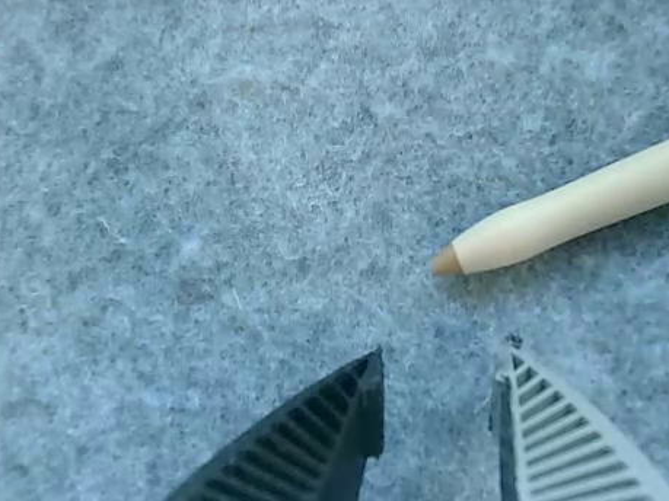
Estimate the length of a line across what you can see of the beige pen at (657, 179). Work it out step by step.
True size ~ 1.3 cm
Endpoints: (645, 150), (667, 202)
Size in pixels = sqrt((667 - 645)**2 + (202 - 150)**2) = 56 px
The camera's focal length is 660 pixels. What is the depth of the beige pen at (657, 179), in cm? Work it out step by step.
Distance from the camera = focal length * true size / size in pixels = 660 * 1.3 / 56 = 15.3 cm
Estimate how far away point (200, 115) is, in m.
0.179
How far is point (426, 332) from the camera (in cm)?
16.3
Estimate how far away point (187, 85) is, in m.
0.180
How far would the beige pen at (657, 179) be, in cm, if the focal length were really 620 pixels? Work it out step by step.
Distance from the camera = focal length * true size / size in pixels = 620 * 1.3 / 56 = 14.4 cm
